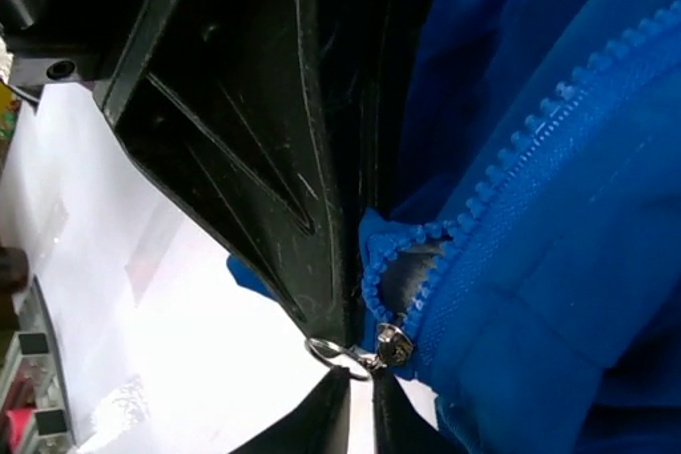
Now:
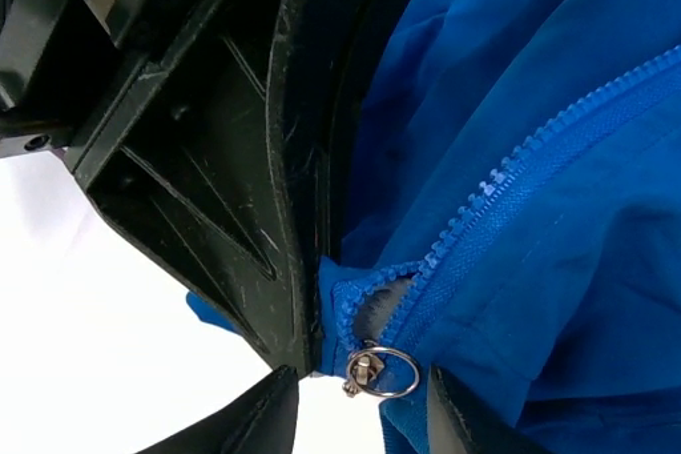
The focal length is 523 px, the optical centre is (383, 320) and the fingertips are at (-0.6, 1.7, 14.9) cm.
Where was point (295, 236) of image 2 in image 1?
[334, 177]
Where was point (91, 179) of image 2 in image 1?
[118, 115]
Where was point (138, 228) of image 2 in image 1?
[170, 174]
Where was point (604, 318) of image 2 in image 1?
out of view
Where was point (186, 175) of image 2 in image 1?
[219, 110]
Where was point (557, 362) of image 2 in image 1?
[644, 360]
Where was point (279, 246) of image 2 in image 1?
[317, 192]
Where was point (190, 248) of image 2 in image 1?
[226, 200]
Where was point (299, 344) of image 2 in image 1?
[339, 311]
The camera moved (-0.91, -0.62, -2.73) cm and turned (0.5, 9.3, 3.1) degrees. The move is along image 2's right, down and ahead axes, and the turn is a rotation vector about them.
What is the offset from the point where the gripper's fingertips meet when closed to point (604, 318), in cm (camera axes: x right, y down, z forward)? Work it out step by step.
Same point in image 1: out of view, so can't triangulate
Depth ≈ 15.8 cm
Right of the camera = (x - centre x) · depth / focal length = (604 - 383) · 15.8 / 523 = 6.7 cm
Down from the camera = (y - centre y) · depth / focal length = (318 - 320) · 15.8 / 523 = -0.1 cm
Offset = (right, down, depth) - fingertips = (6.7, -0.1, 15.8) - (-0.6, 1.7, 14.9) = (7.3, -1.8, 0.9) cm
Is that point where the fingertips would close? no
